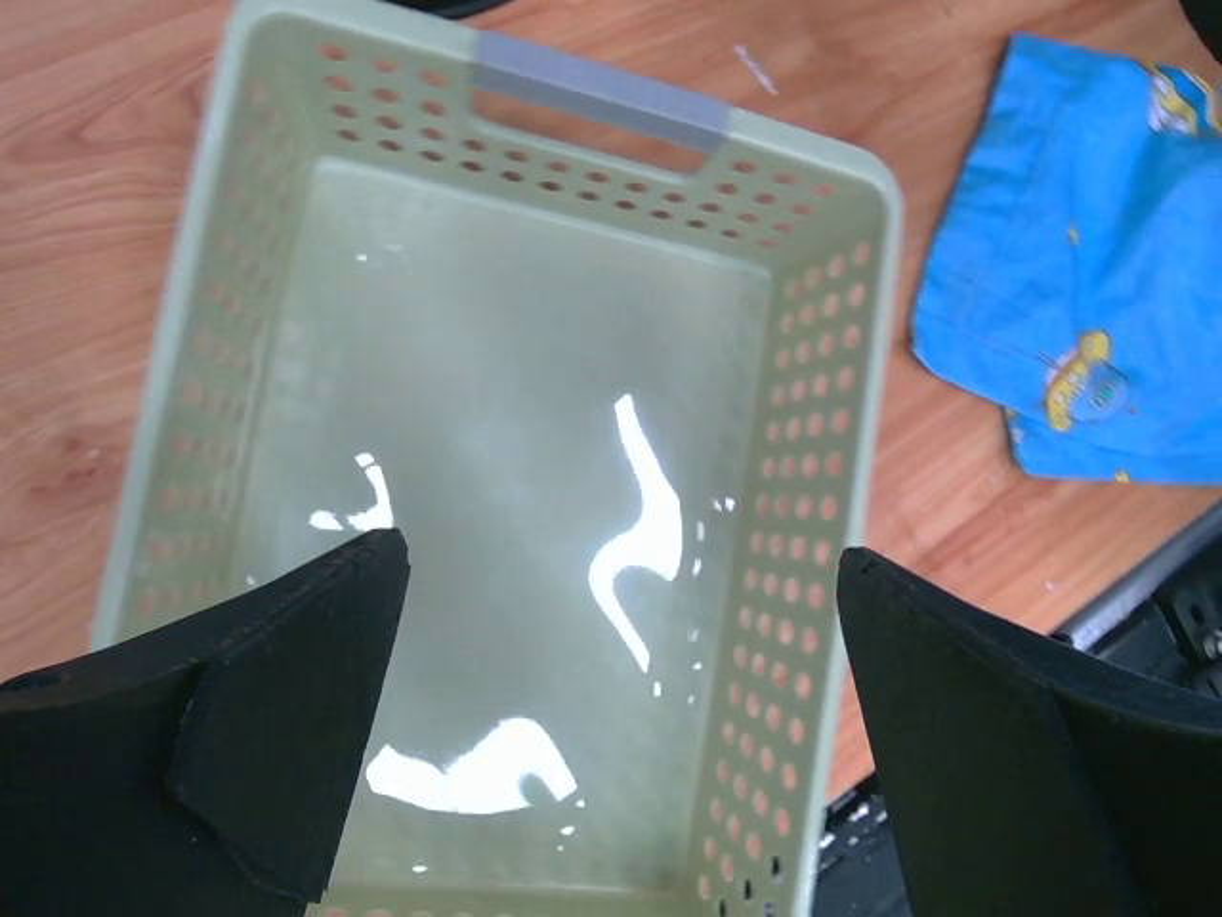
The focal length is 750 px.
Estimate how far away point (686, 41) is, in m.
0.32
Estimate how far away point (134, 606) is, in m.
0.19
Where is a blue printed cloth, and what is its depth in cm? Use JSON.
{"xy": [1072, 297], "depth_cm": 34.6}
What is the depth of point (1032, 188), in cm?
34.0
